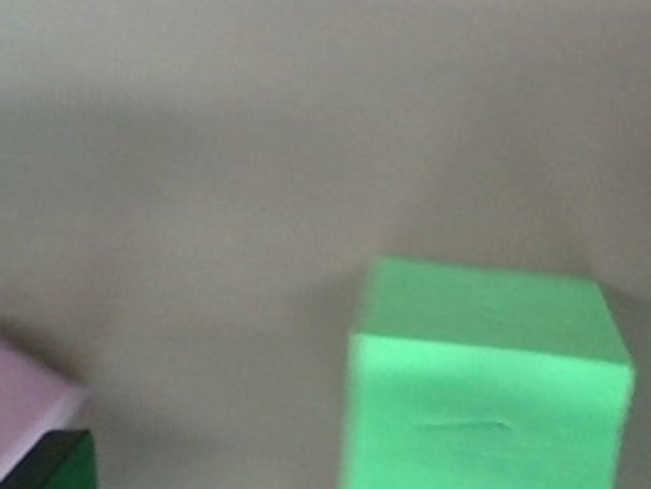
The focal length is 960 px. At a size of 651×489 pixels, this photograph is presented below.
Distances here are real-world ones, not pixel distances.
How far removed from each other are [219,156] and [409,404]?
91 millimetres

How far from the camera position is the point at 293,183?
0.865ft

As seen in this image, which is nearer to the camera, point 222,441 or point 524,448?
point 524,448

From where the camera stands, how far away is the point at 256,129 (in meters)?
0.261

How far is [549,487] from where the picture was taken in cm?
21.5

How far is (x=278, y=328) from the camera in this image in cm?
27.6

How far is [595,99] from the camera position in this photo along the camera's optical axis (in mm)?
245

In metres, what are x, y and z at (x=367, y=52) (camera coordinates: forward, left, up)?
(0.250, -0.011, 0.051)

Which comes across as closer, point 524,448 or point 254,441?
point 524,448

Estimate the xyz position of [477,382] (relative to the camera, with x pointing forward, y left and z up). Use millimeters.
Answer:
(212, -34, -30)

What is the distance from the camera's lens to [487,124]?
0.823 feet

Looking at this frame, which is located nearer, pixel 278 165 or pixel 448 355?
pixel 448 355

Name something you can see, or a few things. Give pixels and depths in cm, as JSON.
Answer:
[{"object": "green foam cube", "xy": [487, 431], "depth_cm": 21.4}]

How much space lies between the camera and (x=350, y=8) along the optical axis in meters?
0.247

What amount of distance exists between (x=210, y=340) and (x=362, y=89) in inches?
3.32

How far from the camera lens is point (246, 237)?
0.270m

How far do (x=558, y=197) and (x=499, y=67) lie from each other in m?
0.039

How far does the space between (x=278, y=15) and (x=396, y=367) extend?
0.324ft
